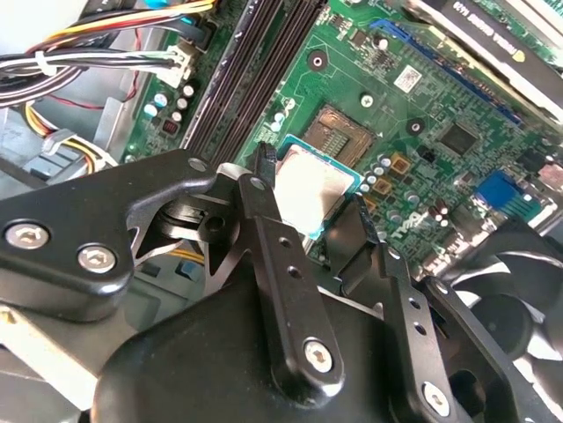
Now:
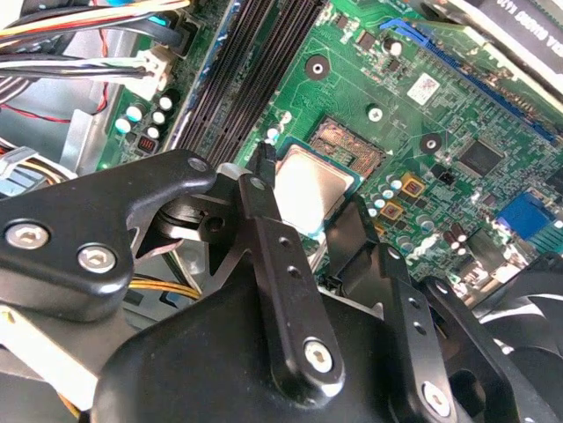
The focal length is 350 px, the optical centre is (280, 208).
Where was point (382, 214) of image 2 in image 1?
[374, 190]
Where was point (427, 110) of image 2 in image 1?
[412, 97]
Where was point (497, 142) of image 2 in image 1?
[472, 125]
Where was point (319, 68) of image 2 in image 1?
[319, 61]
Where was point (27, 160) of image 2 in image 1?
[68, 140]
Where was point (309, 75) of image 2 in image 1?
[310, 67]
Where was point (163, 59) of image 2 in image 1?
[188, 53]
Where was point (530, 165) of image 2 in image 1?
[502, 145]
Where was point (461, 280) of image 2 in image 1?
[445, 251]
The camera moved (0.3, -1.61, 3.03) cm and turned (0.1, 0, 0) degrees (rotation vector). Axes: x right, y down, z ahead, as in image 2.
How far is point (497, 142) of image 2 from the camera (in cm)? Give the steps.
In image 1: (472, 125)
Lens distortion: small
Corrected for the turn = (472, 125) rotated by (-0.1, 0, 0) degrees = (472, 126)
Disparity in x = 472 − 497 = -25 px
Pixels from centre = 472 − 280 = 192 px
Depth = (focal length × move right − pixels from centre × move ahead) / disparity = (350 × 0.3 − 192 × 3.03) / (-25) = (105 − 581.76) / (-25) = -476.76 / (-25) = 19.1 cm
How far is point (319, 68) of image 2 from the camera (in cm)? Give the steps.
In image 1: (319, 61)
Lens distortion: small
Corrected for the turn = (319, 61) rotated by (-0.1, 0, 0) degrees = (319, 62)
Disparity in y = 62 − 68 = -6 px, too small to triangulate
Depth by eye ≈ 17.2 cm
